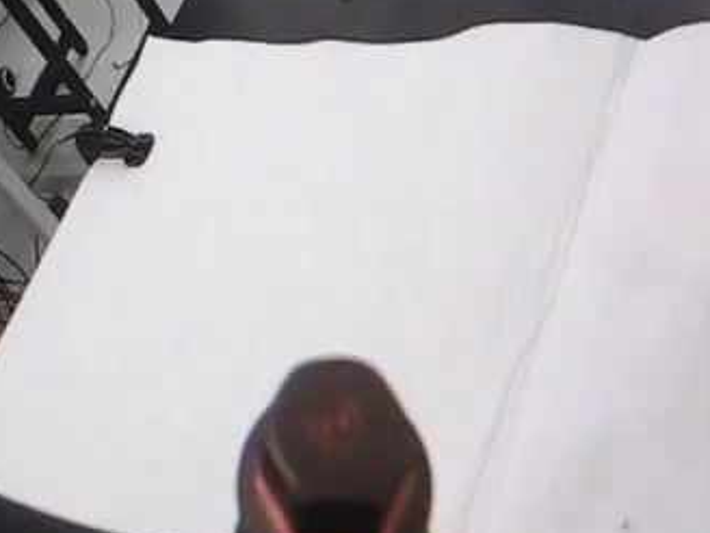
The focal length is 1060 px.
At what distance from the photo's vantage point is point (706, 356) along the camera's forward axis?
390 mm

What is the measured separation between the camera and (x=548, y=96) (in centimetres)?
49.9

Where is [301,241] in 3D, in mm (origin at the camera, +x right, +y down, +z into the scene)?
(-26, -12, 533)

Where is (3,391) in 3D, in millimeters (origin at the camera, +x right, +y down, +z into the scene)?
(-194, 69, 594)

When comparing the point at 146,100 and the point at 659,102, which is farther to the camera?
the point at 146,100

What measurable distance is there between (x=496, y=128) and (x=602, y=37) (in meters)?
0.06

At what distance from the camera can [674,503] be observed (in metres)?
0.37

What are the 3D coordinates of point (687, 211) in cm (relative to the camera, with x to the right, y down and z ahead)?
(13.1, -2.2, 42.6)

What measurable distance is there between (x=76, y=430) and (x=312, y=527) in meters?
0.47

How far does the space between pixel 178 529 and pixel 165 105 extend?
283 millimetres

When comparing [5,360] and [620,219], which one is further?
[5,360]

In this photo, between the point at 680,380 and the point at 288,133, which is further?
the point at 288,133

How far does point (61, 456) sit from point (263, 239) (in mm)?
149

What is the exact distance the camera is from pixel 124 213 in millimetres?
622

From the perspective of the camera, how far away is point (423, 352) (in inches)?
18.03

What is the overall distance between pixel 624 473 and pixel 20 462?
32.0 cm

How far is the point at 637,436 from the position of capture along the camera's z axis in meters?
0.39

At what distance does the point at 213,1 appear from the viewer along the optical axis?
69.5cm

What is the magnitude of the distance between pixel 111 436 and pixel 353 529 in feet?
1.50

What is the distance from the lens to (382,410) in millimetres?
98

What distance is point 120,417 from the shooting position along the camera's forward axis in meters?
0.53
